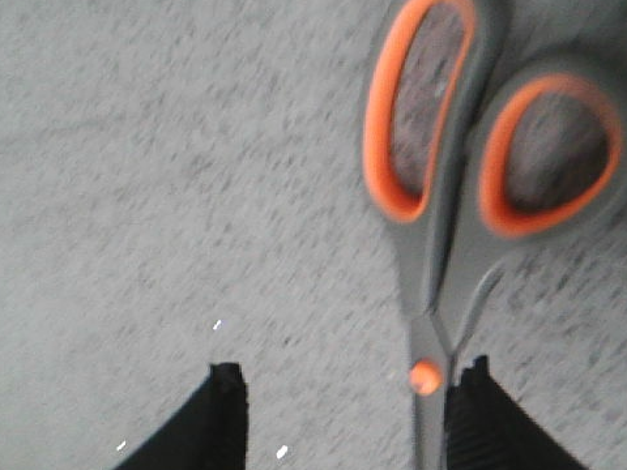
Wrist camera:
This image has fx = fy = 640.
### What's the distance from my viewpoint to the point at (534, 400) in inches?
approximately 7.6 in

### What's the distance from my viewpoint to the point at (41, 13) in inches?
approximately 12.0 in

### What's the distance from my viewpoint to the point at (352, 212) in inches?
approximately 8.6 in

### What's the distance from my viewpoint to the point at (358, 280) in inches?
approximately 9.0 in

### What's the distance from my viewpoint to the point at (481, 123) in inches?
approximately 6.5 in

